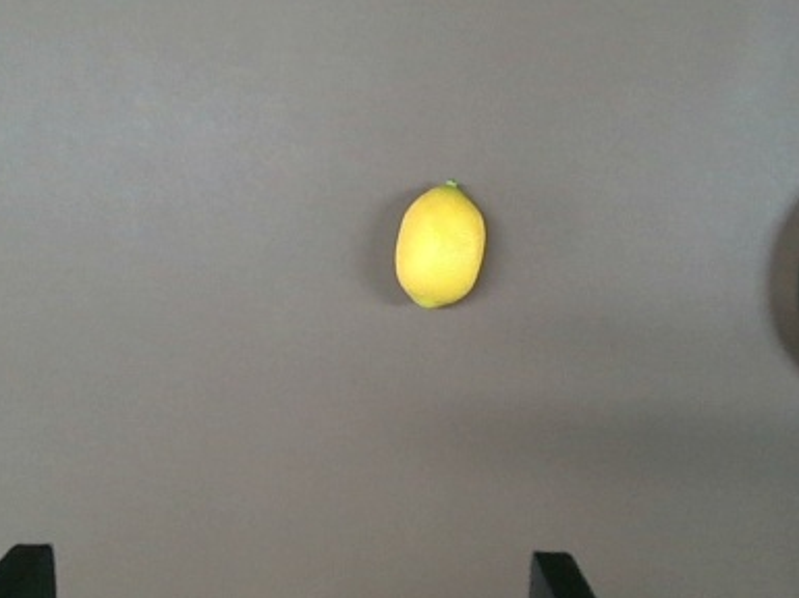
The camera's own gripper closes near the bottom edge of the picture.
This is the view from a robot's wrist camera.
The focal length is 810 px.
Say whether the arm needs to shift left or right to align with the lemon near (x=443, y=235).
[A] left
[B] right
[B] right
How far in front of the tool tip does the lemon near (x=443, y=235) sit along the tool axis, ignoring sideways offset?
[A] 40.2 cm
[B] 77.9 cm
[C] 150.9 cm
[A] 40.2 cm
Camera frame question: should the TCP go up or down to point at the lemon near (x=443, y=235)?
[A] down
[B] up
[B] up
